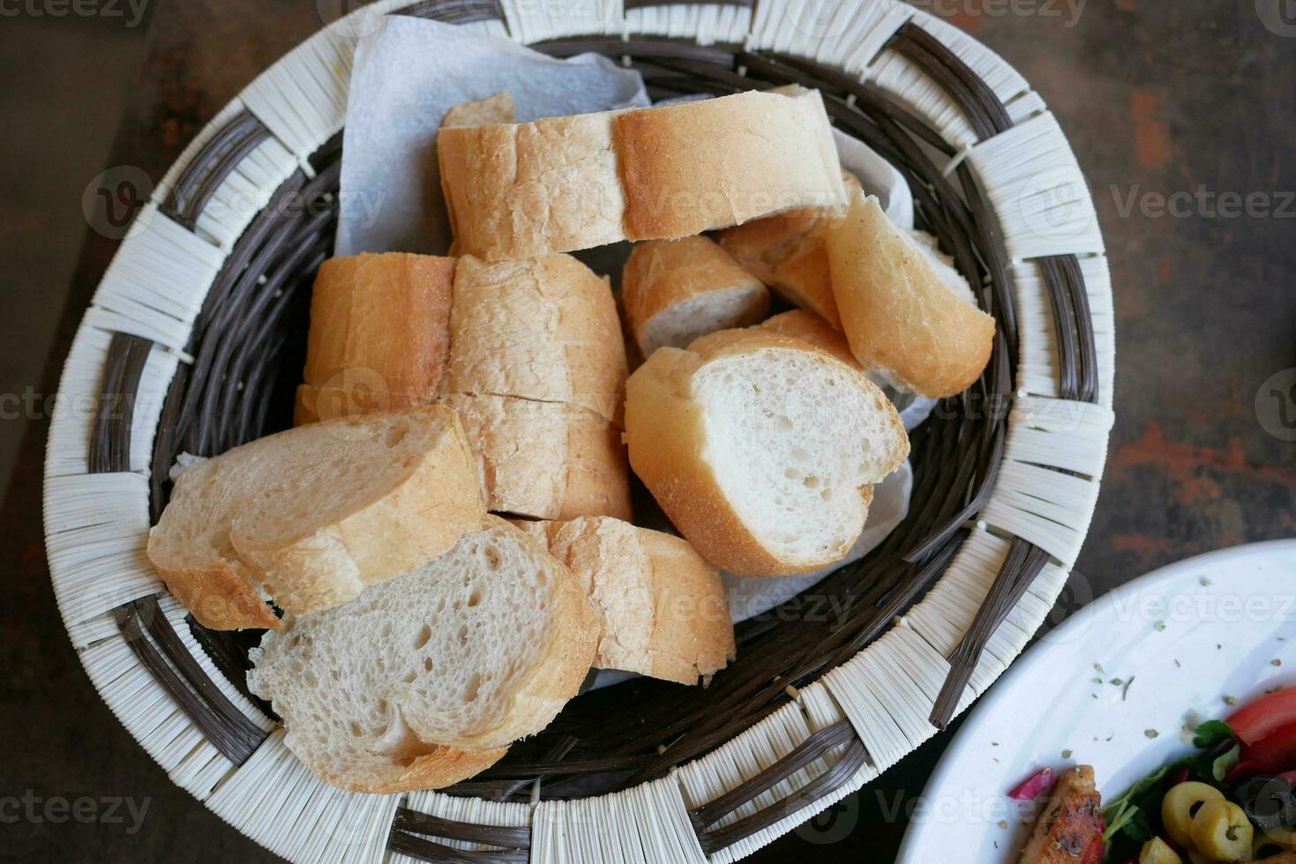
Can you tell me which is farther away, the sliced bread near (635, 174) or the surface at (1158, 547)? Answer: the surface at (1158, 547)
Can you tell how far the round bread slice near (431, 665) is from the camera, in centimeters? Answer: roughly 27.5 centimeters
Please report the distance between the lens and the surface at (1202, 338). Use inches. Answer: roughly 14.3 inches
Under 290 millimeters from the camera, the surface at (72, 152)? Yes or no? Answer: no
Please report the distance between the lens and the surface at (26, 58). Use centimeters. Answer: roughly 40.4 centimeters
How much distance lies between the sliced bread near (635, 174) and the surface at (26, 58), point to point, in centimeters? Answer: roughly 24.1 centimeters
